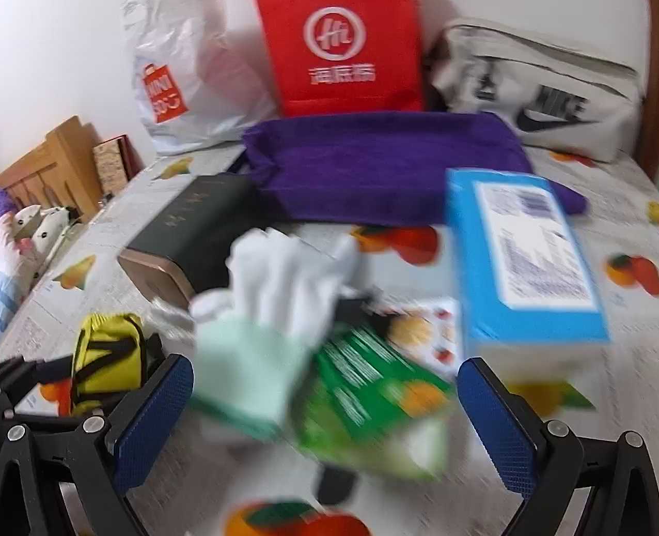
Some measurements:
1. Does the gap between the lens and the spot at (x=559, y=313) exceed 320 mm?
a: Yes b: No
b: No
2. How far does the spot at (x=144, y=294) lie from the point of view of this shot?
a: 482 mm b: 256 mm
b: 256 mm
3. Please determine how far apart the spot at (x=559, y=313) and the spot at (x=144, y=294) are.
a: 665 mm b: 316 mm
b: 316 mm
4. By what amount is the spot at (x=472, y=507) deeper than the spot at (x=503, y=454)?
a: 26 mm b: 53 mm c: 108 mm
b: 53 mm
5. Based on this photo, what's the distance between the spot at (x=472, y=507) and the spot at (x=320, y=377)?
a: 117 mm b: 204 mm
a: 117 mm
